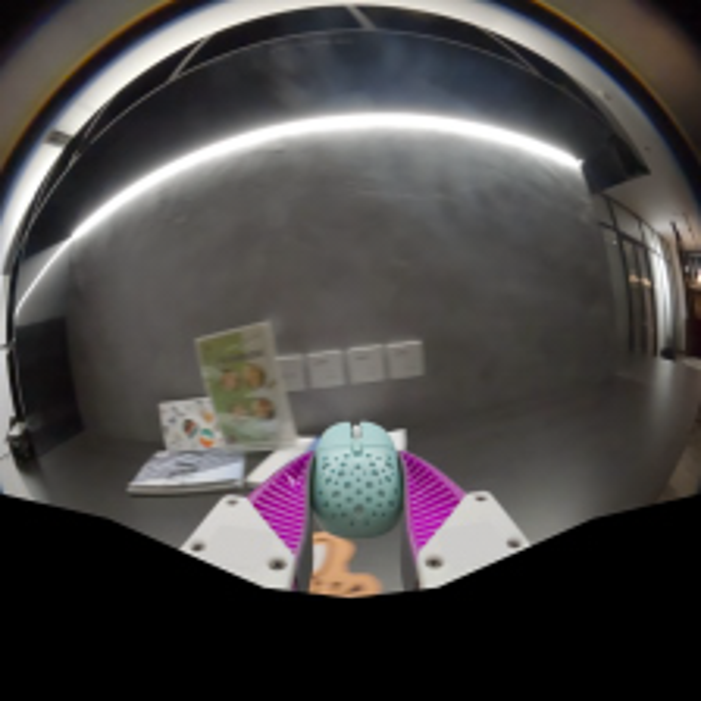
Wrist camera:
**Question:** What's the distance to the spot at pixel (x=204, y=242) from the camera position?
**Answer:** Maybe 67.0 centimetres.

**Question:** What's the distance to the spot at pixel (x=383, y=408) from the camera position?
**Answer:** Maybe 70.9 centimetres.

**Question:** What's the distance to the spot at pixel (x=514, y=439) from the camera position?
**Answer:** Maybe 51.5 centimetres.

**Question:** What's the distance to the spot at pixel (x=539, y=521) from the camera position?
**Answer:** Maybe 25.5 centimetres.

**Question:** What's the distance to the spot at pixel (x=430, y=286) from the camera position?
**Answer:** Maybe 68.1 centimetres.

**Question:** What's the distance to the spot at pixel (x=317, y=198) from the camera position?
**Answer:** Maybe 66.1 centimetres.

